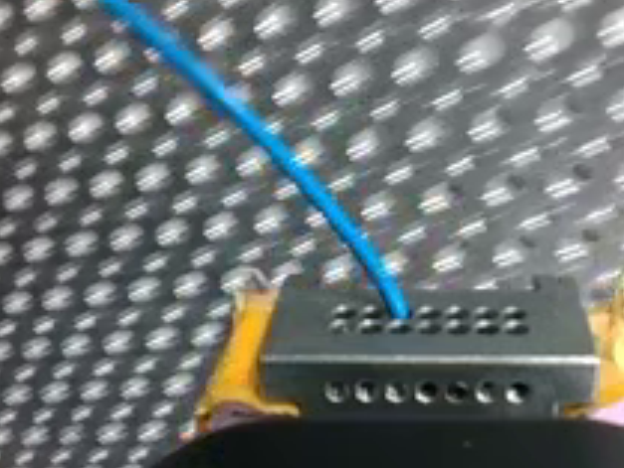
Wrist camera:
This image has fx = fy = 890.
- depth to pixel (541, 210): 10.3 in.
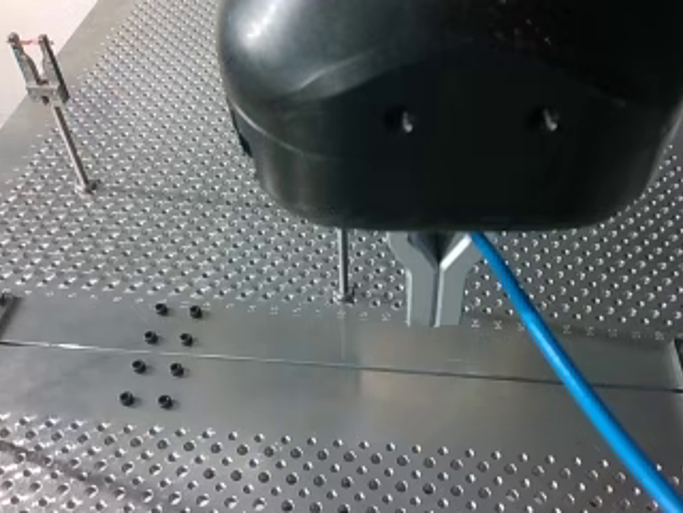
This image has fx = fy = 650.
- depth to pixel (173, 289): 23.6 in.
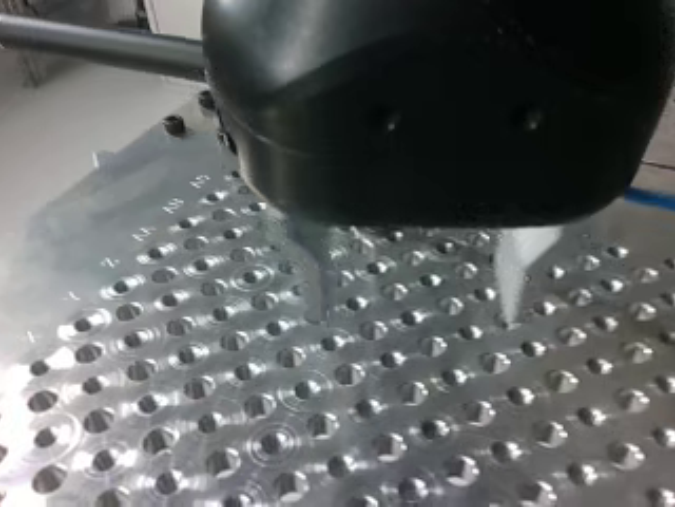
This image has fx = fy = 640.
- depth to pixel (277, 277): 9.0 in.
